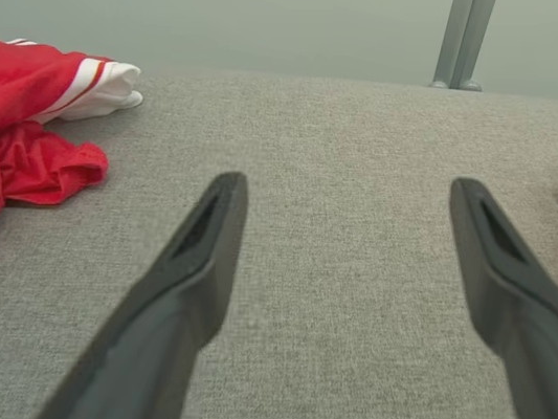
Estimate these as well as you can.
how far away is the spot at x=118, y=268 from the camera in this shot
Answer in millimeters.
Maybe 251mm.
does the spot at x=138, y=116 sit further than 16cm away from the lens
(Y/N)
Y
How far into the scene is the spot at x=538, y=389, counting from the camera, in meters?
The camera is 0.066m from the spot at x=538, y=389.
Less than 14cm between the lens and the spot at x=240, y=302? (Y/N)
N
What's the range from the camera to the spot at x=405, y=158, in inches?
About 13.2in from the camera.
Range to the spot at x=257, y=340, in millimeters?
Close to 226mm.
